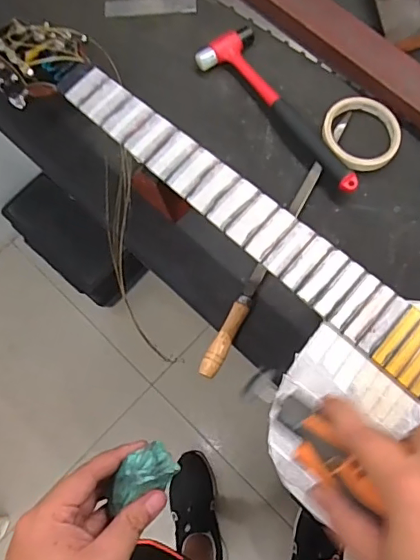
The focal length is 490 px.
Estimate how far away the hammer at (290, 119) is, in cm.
57.7
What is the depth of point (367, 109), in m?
0.554
